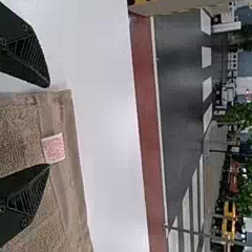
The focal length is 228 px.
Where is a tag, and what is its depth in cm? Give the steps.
Location: (52, 147)
Edges: (51, 137), (57, 161)
Apparent span = √((57 - 51)² + (161 - 137)²) = 25 px
True span ≈ 2.5 cm
Distance = focal length × true span / apparent span = 228 × 2.5 / 25 = 22.8 cm
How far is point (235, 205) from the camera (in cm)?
883.9
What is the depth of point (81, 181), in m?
0.264
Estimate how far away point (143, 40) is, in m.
2.478
